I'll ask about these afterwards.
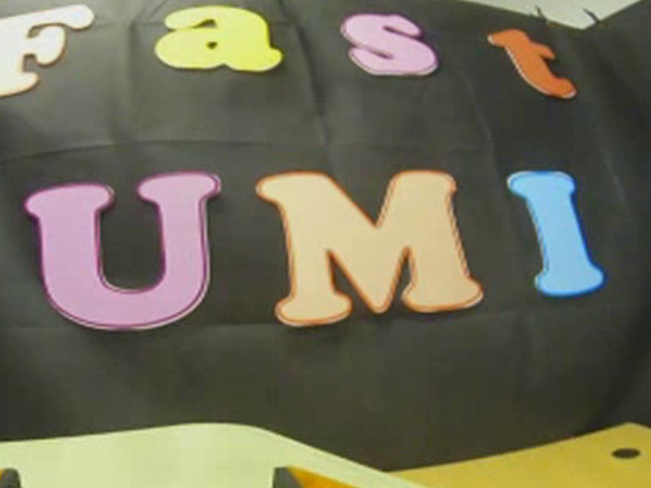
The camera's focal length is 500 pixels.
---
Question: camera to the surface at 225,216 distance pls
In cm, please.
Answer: 78.6 centimetres from the camera.

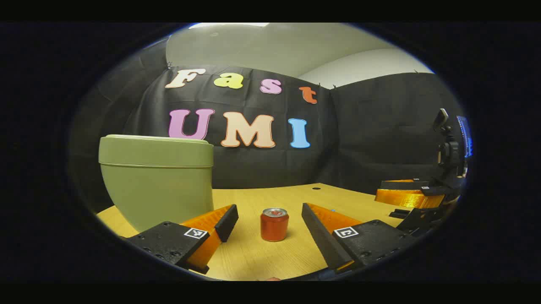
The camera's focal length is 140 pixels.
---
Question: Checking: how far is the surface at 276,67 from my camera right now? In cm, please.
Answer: I'd say 227.8 centimetres.

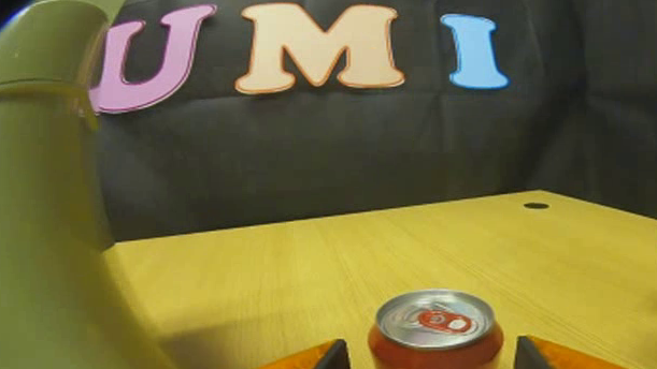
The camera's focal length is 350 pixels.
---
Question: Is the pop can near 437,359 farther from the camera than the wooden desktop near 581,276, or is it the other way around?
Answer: The wooden desktop lies farther out.

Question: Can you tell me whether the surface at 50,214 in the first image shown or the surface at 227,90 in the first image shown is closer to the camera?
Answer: The surface at 50,214 in the first image shown is nearer.

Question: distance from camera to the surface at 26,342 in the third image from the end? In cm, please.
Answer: Approximately 65.5 centimetres.

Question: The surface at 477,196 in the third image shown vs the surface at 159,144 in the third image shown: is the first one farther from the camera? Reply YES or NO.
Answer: YES.

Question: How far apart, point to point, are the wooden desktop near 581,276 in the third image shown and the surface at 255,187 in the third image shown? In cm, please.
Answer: Roughly 63.9 centimetres in a straight line.

